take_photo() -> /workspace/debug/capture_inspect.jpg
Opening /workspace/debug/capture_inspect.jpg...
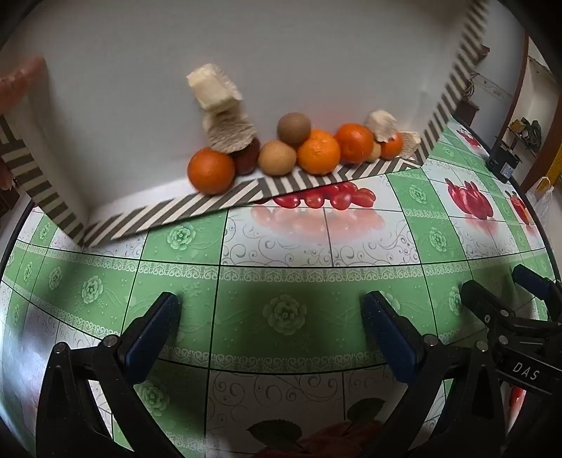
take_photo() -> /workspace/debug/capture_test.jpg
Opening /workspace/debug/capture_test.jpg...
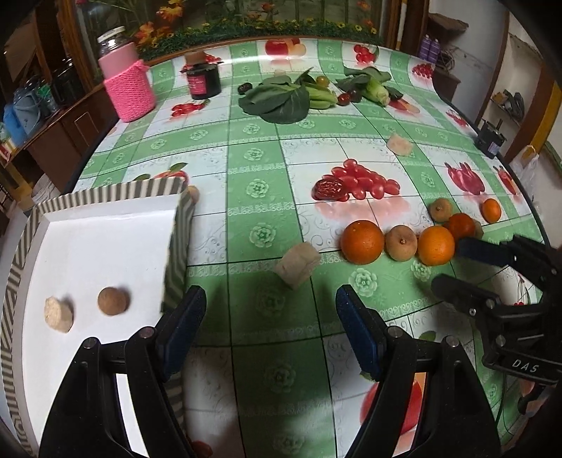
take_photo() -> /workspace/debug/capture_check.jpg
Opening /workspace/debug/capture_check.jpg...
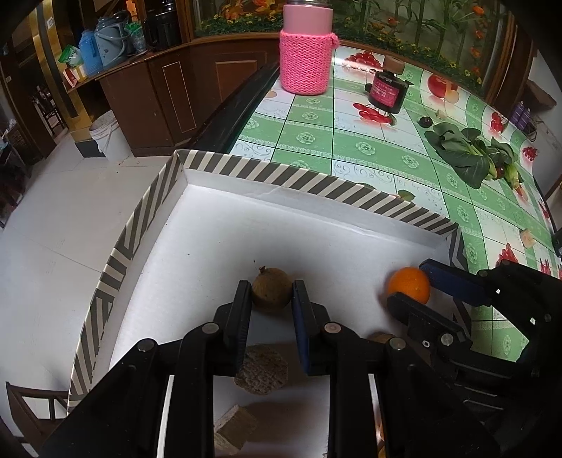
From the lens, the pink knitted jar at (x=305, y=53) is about 21cm away.
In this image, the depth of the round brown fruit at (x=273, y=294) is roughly 11cm.
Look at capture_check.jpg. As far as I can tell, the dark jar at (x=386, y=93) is 24cm from the camera.
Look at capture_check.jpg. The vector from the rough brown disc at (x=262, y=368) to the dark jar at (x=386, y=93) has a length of 36cm.
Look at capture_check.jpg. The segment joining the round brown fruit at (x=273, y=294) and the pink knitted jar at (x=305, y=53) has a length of 29cm.
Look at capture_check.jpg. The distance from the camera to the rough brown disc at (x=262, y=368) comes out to 9cm.
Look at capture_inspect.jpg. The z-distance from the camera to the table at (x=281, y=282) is 12cm.
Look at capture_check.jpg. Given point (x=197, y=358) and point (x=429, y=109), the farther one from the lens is point (x=429, y=109).
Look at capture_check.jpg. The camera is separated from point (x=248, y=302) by 11cm.
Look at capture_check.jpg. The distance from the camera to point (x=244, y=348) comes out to 8cm.
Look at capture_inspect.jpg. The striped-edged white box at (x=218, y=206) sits 15cm from the camera.
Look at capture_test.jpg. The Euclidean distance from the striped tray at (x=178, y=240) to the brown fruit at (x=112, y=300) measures 7cm.
